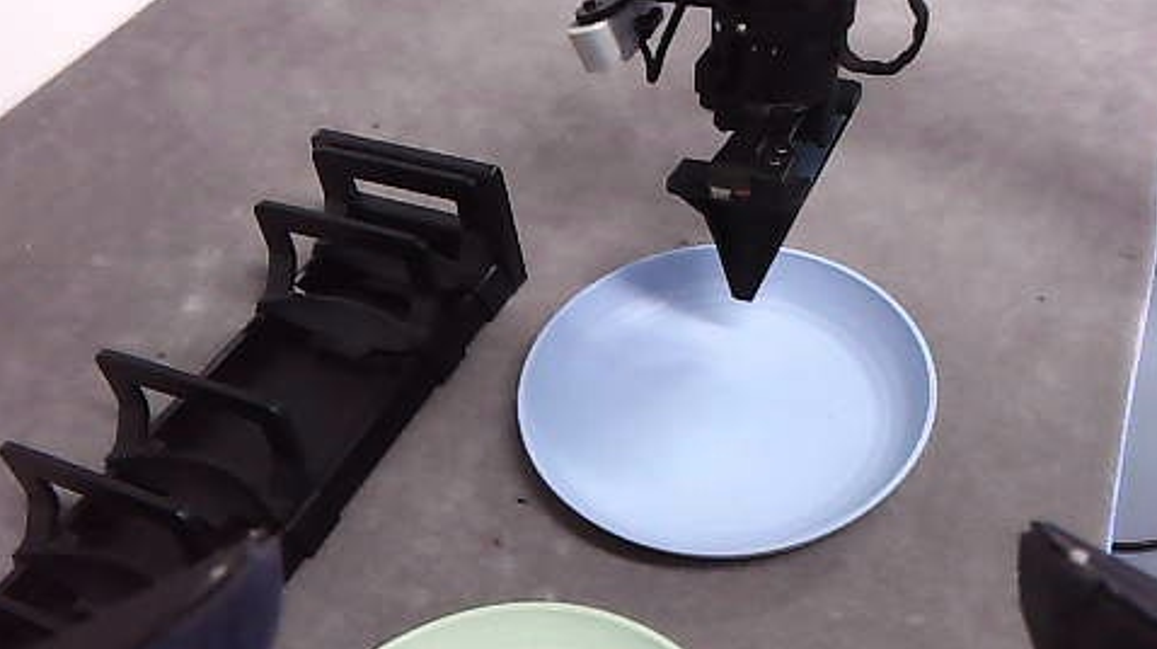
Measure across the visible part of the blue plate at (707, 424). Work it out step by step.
True size ≈ 19.9 cm
Edge pixels: (519, 401), (935, 401)
Size in pixels = 935 - 519 = 416 px
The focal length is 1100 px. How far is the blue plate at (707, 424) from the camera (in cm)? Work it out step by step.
Distance = focal length * true size / size in pixels = 1100 * 19.9 / 416 = 52.6 cm
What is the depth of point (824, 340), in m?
0.570
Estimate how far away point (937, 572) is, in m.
0.469
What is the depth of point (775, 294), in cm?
59.2
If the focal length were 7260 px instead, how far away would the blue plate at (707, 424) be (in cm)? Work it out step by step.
Distance = focal length * true size / size in pixels = 7260 * 19.9 / 416 = 347.3 cm
